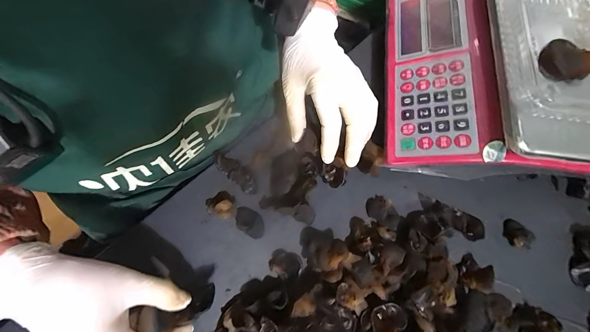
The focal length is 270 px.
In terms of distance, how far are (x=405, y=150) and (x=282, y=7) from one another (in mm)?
196

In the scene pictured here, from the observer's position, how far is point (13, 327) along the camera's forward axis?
274 millimetres

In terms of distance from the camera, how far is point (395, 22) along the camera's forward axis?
34.6 centimetres

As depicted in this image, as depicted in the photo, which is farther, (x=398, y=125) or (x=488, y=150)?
(x=398, y=125)

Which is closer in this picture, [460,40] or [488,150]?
[488,150]

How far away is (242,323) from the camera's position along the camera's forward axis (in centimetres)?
26.0

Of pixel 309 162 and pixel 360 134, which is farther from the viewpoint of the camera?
pixel 309 162

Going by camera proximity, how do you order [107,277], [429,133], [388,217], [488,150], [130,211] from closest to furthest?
1. [107,277]
2. [488,150]
3. [429,133]
4. [388,217]
5. [130,211]

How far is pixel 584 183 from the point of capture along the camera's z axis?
0.989 feet

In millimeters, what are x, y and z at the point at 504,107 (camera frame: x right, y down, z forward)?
(194, -54, 245)

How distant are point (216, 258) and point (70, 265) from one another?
13.2 centimetres

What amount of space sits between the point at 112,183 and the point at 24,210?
0.320 feet

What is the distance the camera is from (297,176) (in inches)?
12.38

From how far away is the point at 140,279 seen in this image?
218 millimetres

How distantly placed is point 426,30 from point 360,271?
0.292m

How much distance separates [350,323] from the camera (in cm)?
25.4

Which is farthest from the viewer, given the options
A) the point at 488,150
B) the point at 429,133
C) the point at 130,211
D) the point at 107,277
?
the point at 130,211

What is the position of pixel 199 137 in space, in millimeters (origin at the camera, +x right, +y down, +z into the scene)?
(-82, -25, 229)

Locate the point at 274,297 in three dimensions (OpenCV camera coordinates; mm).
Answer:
(-21, 132, 267)

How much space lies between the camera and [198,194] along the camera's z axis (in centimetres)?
31.7

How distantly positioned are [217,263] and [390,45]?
0.338m

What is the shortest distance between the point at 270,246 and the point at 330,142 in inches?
5.44

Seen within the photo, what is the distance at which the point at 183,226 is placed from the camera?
30.6 cm
